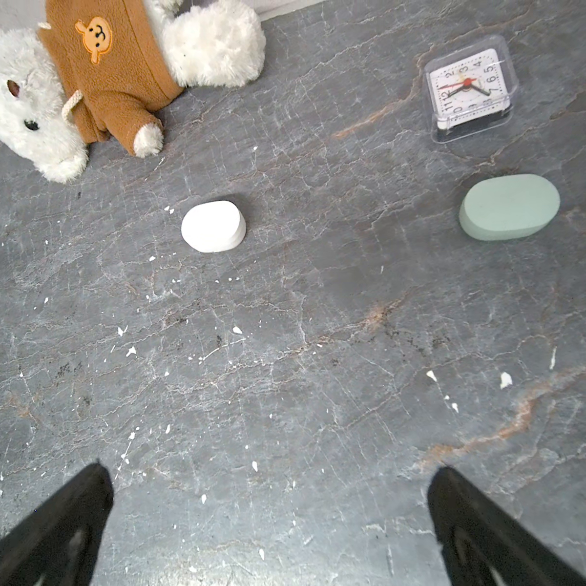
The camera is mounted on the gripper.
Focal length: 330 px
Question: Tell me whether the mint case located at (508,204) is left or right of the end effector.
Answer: right

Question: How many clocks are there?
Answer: There is one clock.

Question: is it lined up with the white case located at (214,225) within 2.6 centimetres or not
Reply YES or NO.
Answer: NO

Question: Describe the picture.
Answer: A gray, veined surface holds a white plush toy in a brown outfit, a small square clock, and two rounded objects, one white and one pale green, with dark gripper fingers at the bottom edge.

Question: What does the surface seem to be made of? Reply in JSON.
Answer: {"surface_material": "stone or a stone-look material"}

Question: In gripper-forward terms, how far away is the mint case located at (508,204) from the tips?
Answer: 17.4 centimetres

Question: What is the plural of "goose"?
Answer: The plural of "goose" is "geese".

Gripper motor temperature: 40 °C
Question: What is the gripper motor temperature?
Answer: The gripper motor temperature is 40 °C.

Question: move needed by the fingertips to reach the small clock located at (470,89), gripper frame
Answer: 16.5 centimetres to the right, then 10.7 centimetres up, then 24.5 centimetres forward

